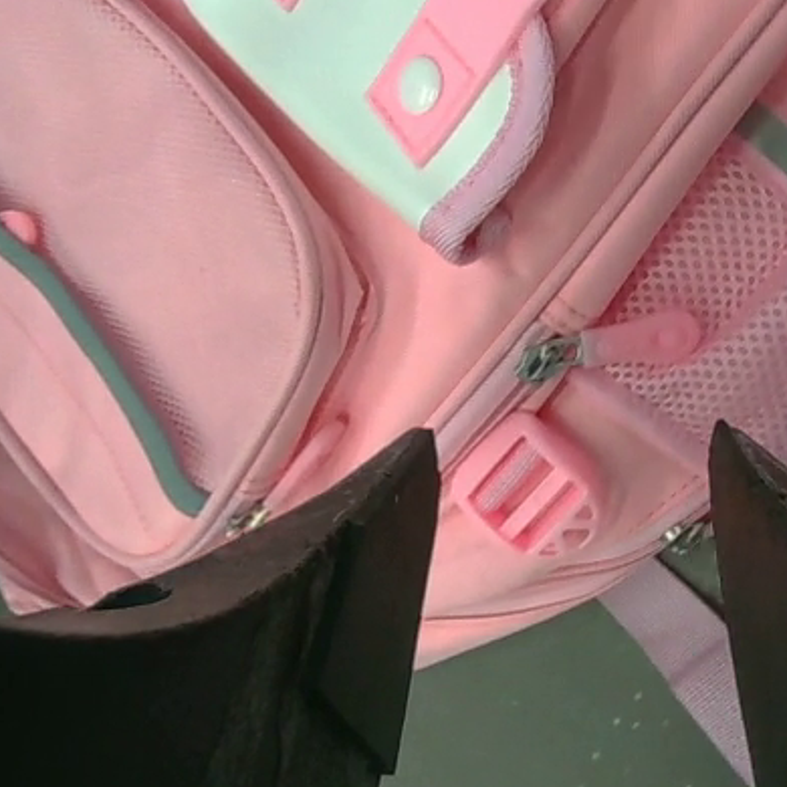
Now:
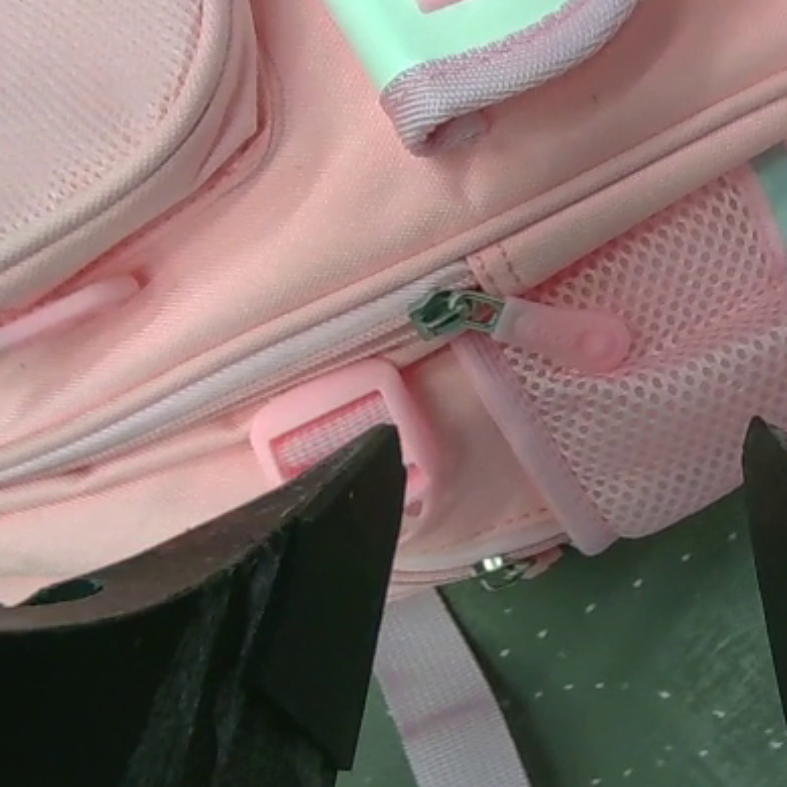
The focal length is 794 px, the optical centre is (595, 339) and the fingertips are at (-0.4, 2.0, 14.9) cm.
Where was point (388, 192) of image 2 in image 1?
[466, 293]
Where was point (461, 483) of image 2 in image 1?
[620, 480]
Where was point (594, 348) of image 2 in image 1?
[668, 341]
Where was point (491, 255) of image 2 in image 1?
[555, 307]
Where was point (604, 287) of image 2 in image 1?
[661, 288]
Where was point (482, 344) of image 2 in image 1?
[585, 372]
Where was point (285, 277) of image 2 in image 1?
[426, 381]
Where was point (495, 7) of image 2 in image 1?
[462, 142]
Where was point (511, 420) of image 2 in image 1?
[635, 419]
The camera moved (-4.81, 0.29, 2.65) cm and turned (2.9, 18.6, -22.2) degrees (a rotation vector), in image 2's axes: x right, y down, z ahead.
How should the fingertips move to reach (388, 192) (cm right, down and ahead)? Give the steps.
In image 1: (466, 293)
Lens distortion: small
Corrected for the turn = (466, 293) rotated by (-2.9, -18.6, 22.2) degrees = (207, 226)
Shift in x = 207 − 388 = -181 px
Pixels from centre = 207 − 595 = -388 px
Depth = (focal length × move right − pixels from centre × move ahead) / shift = (794 × (-4.81) − (-388) × 2.65) / (-181) = (-3819.14 − (-1028.2)) / (-181) = -2790.94 / (-181) = 15.4 cm
Right of the camera = (x − centre x) × depth / focal length = (388 − 595) × 15.4 / 794 = -4.0 cm
Down from the camera = (y − centre y) × depth / focal length = (192 − 339) × 15.4 / 794 = -2.9 cm
Offset = (right, down, depth) − fingertips = (-4.0, -2.9, 15.4) − (-0.4, 2.0, 14.9) = (-3.6, -4.9, 0.5) cm
Between the fingers? no
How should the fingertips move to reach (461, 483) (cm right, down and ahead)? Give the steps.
In image 1: (620, 480)
Lens distortion: small
Corrected for the turn = (620, 480) rotated by (-2.9, -18.6, 22.2) degrees = (292, 477)
Shift in x = 292 − 461 = -169 px
Pixels from centre = 292 − 595 = -303 px
Depth = (focal length × move right − pixels from centre × move ahead) / shift = (794 × (-4.81) − (-303) × 2.65) / (-169) = (-3819.14 − (-802.95)) / (-169) = -3016.19 / (-169) = 17.8 cm
Right of the camera = (x − centre x) × depth / focal length = (461 − 595) × 17.8 / 794 = -3.0 cm
Down from the camera = (y − centre y) × depth / focal length = (483 − 339) × 17.8 / 794 = 3.2 cm
Offset = (right, down, depth) − fingertips = (-3.0, 3.2, 17.8) − (-0.4, 2.0, 14.9) = (-2.6, 1.2, 2.9) cm
Between the fingers? no
